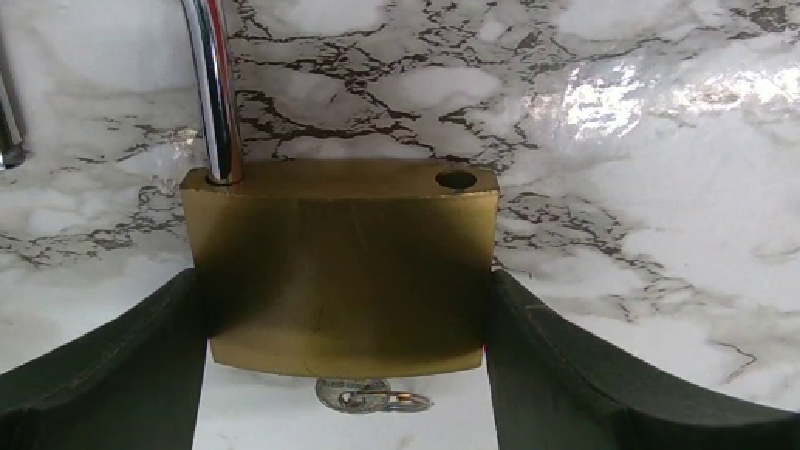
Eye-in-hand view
### How far would my fingertips travel in a straight line to get to the brass padlock at x=342, y=268? (in mm) Answer in JSON.
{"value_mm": 21}

